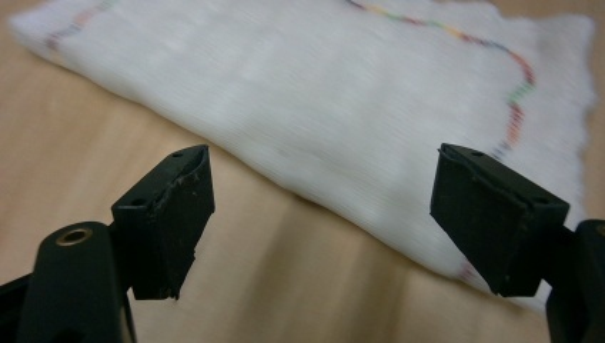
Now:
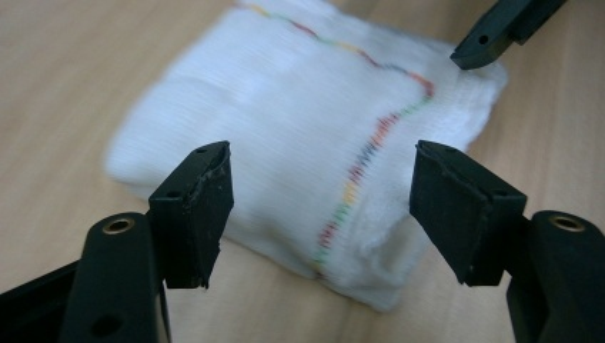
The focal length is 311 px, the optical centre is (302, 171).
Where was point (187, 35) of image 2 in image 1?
out of view
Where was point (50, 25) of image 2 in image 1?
out of view
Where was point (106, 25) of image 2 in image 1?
out of view
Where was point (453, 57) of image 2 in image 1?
moved
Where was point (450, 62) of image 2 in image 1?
moved
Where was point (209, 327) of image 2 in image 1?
hidden
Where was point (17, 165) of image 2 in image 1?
out of view
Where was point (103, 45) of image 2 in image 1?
out of view
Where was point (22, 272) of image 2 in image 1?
out of view
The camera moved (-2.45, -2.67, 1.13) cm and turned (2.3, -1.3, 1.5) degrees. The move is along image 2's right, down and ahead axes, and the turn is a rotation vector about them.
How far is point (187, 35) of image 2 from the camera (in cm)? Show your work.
Same point in image 1: out of view, so can't triangulate
Estimated depth ≈ 20.0 cm
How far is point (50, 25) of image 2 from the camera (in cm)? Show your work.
Same point in image 1: out of view, so can't triangulate
Estimated depth ≈ 21.7 cm
